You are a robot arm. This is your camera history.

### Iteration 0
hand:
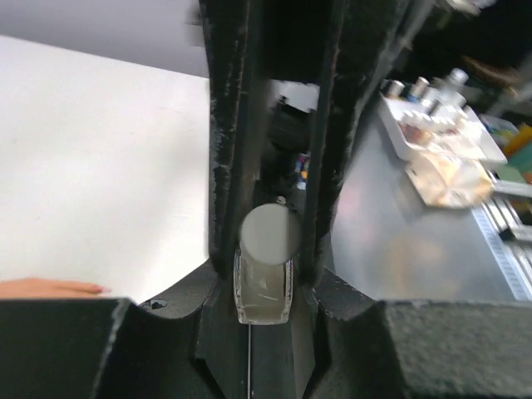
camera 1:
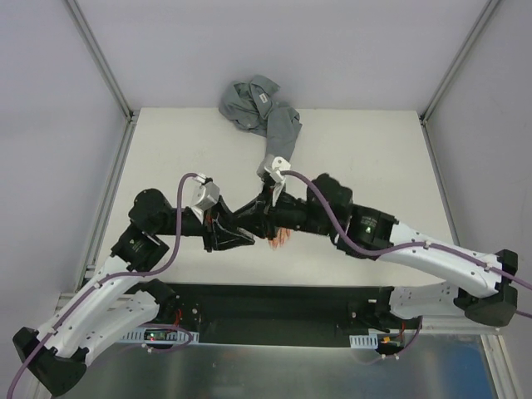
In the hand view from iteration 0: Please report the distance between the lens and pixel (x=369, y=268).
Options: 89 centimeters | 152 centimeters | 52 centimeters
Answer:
52 centimeters

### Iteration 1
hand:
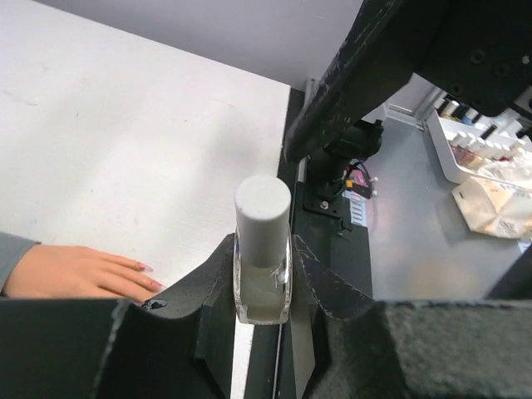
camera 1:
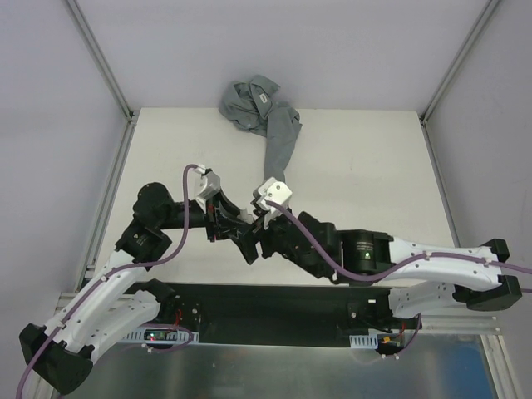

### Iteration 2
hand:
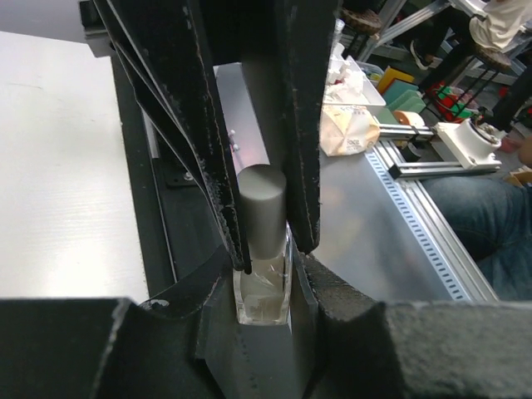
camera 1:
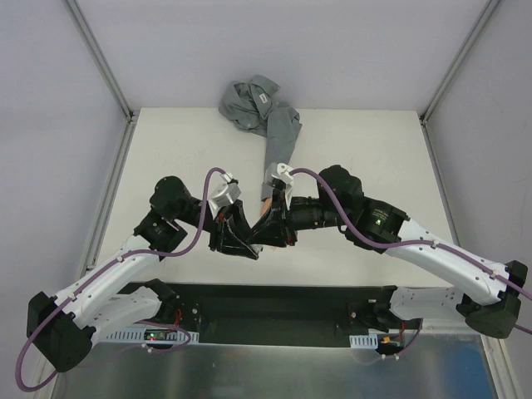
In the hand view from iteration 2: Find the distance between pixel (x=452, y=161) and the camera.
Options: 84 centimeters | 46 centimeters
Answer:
84 centimeters
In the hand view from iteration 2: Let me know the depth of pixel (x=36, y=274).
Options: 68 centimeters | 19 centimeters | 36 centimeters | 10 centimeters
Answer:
36 centimeters
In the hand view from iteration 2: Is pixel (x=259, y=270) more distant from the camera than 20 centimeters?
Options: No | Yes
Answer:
No
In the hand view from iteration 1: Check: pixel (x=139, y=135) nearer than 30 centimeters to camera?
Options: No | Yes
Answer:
No
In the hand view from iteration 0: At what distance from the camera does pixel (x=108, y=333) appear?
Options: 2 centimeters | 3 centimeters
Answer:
3 centimeters
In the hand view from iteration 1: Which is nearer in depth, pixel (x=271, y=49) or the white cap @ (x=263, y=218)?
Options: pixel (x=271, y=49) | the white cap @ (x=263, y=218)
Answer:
the white cap @ (x=263, y=218)
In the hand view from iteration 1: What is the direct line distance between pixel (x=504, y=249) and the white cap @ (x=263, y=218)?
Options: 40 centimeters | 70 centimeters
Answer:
70 centimeters
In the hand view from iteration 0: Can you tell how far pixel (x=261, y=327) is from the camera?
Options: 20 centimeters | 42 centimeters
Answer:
42 centimeters
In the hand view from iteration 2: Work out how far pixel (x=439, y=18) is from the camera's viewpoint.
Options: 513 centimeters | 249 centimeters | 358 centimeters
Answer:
249 centimeters
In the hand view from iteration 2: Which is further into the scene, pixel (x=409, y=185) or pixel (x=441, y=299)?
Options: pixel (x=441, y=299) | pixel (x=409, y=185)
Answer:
pixel (x=409, y=185)
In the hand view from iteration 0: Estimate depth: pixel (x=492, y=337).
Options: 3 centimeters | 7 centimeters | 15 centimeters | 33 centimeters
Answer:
3 centimeters
